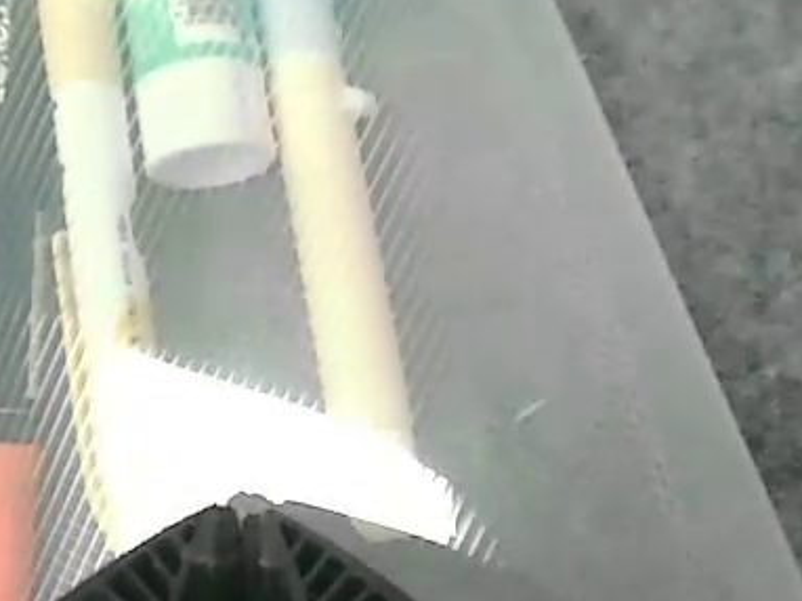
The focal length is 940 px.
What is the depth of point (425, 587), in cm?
14.2
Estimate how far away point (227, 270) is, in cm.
15.2
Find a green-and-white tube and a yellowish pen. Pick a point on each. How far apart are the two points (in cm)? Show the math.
Green-and-white tube: pixel (183, 26), depth ≈ 15.8 cm
Yellowish pen: pixel (93, 194), depth ≈ 15.5 cm
Offset in the image plane ≈ 3.2 cm
Depth offset = 15.8 − 15.5 = 0.3 cm
Straight-line distance = √(offset in the image plane² + depth offset²) = √(3.2² + 0.3²) = 3.2 cm
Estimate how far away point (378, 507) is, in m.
0.14
